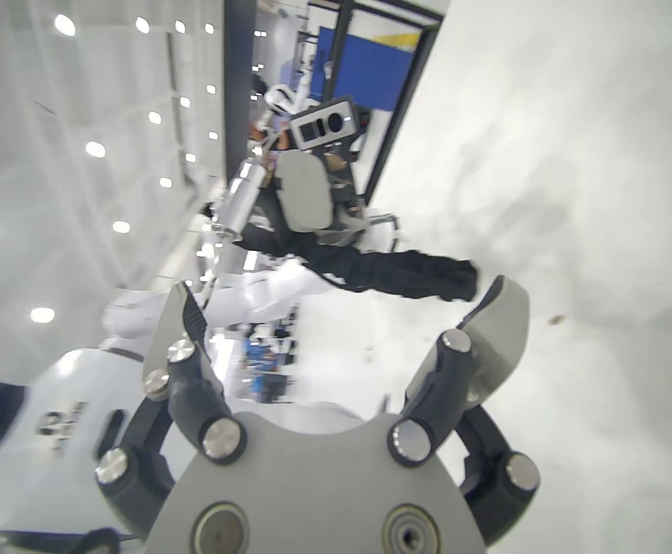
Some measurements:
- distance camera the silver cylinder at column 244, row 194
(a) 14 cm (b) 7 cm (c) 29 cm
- a
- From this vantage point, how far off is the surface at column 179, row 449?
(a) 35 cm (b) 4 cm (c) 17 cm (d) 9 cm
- a
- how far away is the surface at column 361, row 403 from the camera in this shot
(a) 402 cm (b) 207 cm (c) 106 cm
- b
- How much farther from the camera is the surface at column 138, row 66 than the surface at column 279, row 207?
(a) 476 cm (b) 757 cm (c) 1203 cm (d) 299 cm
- d
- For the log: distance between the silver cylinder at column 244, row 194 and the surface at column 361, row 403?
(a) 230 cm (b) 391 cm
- a
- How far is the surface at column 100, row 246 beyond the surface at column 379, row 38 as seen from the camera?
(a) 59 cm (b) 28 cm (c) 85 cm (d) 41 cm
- a
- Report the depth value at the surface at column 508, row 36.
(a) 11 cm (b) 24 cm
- b
